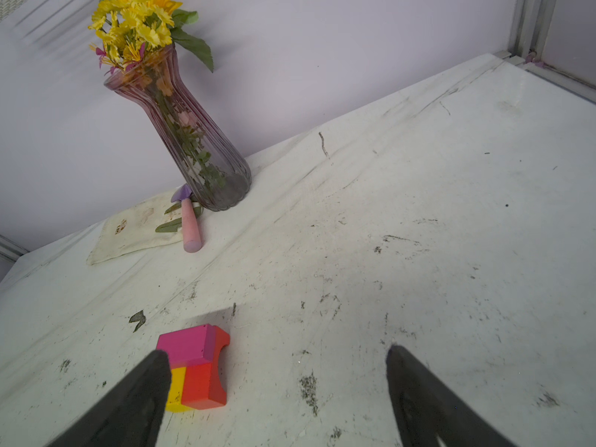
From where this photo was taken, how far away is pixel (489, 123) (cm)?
33cm
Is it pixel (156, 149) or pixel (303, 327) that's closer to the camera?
pixel (303, 327)
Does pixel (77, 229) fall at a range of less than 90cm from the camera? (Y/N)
Y
